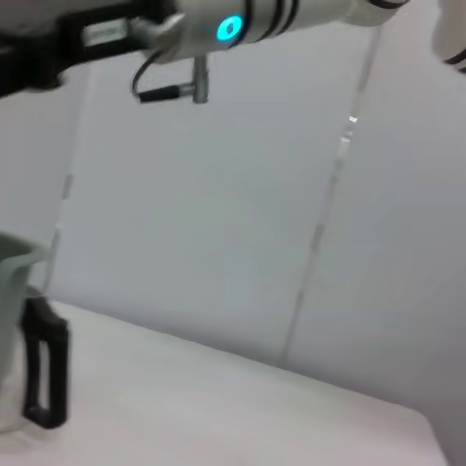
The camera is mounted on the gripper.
From end to end, how long is the black handle @ (43, 327)? Reply in plain English.

Judging from the image, the black handle @ (43, 327) is about 109 mm long.

